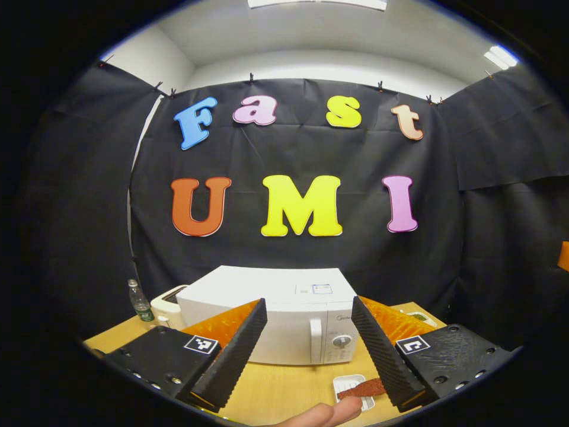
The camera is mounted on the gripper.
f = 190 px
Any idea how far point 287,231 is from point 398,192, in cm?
51.3
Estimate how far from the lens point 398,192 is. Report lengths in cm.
70.4
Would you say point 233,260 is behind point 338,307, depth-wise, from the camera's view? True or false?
true
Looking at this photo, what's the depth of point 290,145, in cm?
80.2
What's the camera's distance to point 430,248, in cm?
66.4
